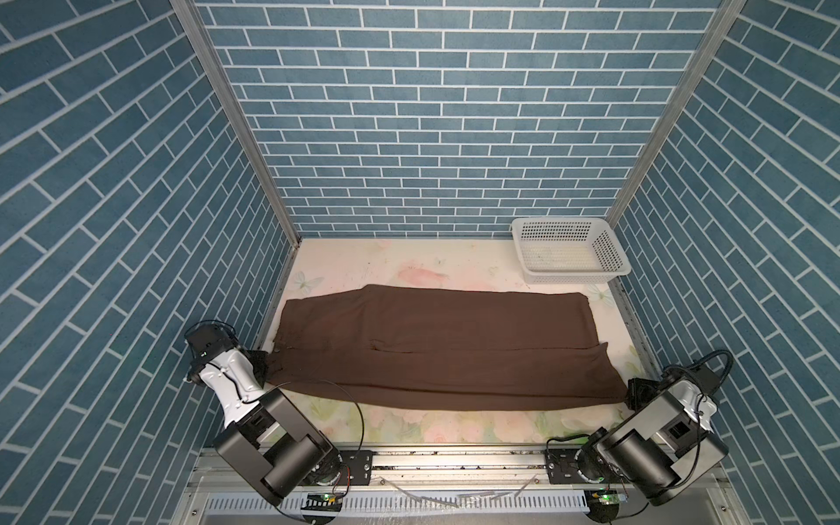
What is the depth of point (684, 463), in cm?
42.0
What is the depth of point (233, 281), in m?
0.897
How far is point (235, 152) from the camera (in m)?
0.915
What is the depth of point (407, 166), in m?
1.030
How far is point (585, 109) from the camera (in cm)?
89.5
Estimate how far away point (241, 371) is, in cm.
50.3
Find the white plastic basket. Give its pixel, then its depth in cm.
(550, 250), 120.0 cm
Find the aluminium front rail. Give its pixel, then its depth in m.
(201, 469), 0.757 m
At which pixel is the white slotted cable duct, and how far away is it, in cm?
(352, 504), 71.2 cm
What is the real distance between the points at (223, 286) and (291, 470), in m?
0.604
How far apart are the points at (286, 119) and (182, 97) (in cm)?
24.6
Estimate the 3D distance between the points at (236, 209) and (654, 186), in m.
1.240
